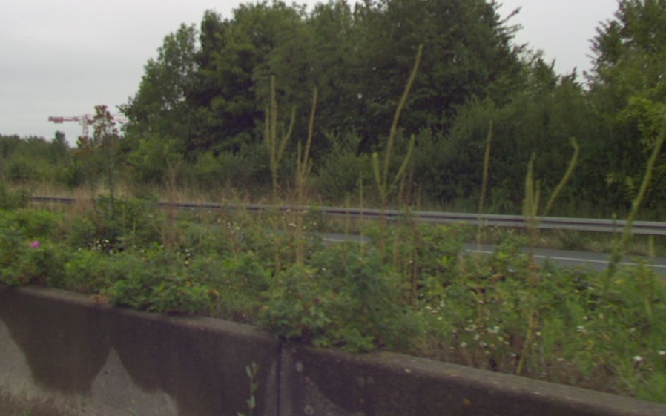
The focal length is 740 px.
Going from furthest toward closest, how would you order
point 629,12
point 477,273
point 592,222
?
point 629,12 → point 592,222 → point 477,273

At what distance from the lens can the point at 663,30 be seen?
1148 inches

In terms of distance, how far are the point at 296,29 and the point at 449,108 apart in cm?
1120

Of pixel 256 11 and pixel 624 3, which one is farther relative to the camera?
pixel 256 11

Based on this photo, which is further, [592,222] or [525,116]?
[525,116]

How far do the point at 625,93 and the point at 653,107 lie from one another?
1437mm

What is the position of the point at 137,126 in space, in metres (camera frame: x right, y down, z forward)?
(-13.62, -5.50, 50.12)

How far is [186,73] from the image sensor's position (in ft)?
156

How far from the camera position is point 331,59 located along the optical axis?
124 ft

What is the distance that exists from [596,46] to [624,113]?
1023cm

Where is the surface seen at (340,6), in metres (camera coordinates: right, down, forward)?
(0.46, -13.70, 51.06)

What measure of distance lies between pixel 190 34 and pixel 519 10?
21.6 meters

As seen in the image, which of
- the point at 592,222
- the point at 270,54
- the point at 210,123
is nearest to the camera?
the point at 592,222

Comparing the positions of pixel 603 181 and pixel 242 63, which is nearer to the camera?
pixel 603 181

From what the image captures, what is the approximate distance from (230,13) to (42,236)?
139 ft

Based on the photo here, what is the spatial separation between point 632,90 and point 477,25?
32.8 ft

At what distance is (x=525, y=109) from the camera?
24.9 meters

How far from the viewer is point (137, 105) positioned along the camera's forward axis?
173ft

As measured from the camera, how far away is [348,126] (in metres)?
35.0

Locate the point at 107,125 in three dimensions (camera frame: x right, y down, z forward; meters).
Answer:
(-1.88, -0.66, 5.96)

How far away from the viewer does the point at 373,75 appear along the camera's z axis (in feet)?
109

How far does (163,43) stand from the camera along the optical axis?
4542 cm

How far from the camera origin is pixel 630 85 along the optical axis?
22719 millimetres
